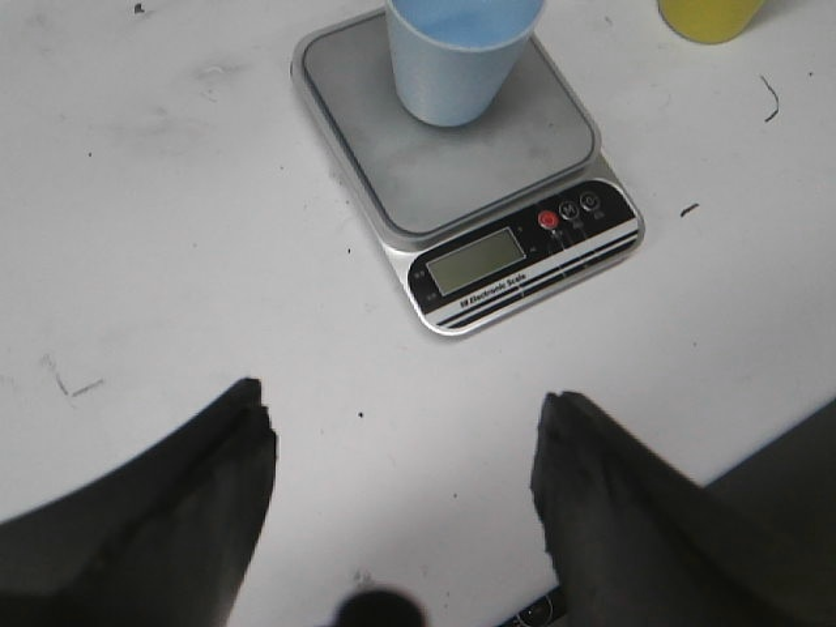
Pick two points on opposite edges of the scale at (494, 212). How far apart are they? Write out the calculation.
Real span: about 14.3 cm
Edge pixels: (361, 202), (571, 91)
Apparent span = sqrt((571 - 361)^2 + (202 - 91)^2) = 238 px
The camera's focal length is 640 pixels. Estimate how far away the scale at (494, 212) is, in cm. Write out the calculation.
Distance = focal length * real span / apparent span = 640 * 14.3 / 238 = 38.5 cm
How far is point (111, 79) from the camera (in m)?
0.398
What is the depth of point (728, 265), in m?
0.393
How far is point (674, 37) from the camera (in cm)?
44.8
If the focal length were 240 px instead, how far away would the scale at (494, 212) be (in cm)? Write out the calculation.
Distance = focal length * real span / apparent span = 240 * 14.3 / 238 = 14.4 cm
